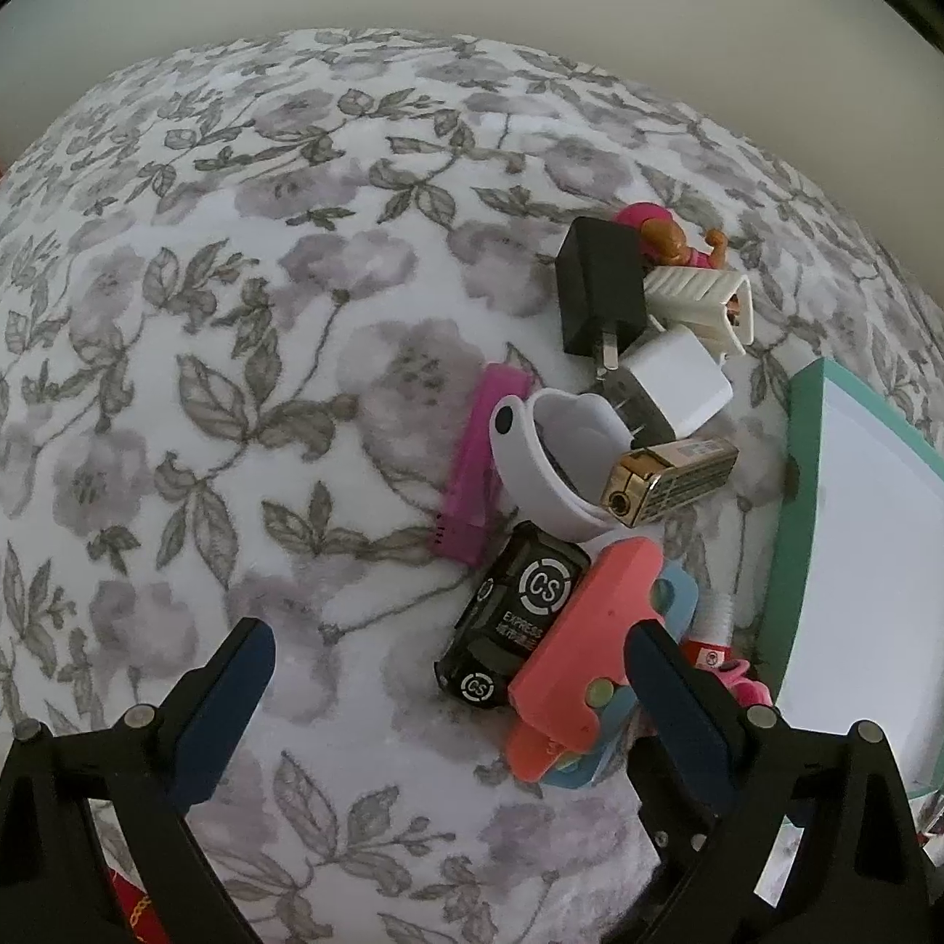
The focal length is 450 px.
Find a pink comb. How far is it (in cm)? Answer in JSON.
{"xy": [474, 486], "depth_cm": 16.5}
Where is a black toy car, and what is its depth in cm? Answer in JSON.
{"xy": [534, 575], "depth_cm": 14.3}
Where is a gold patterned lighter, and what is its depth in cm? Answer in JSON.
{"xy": [656, 480], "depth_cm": 12.4}
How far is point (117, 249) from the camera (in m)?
0.192
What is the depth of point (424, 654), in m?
0.162
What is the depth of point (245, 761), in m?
0.150
